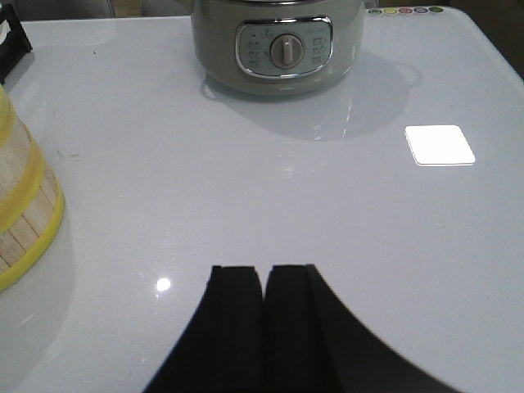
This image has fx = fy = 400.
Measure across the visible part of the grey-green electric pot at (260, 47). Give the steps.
Actual span ≈ 22.7 cm
Edges: (195, 47), (359, 47)
Apparent span = 359 − 195 = 164 px
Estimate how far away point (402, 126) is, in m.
0.523
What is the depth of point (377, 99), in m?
0.569
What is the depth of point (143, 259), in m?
0.391
